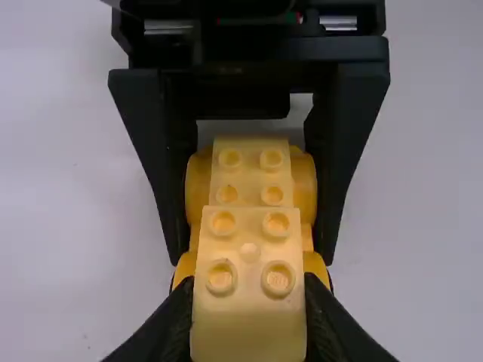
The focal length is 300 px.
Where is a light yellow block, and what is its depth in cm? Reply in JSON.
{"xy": [249, 299], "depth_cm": 8.1}
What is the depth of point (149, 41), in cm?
10.6
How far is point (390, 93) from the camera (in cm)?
19.4
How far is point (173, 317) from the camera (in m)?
0.066
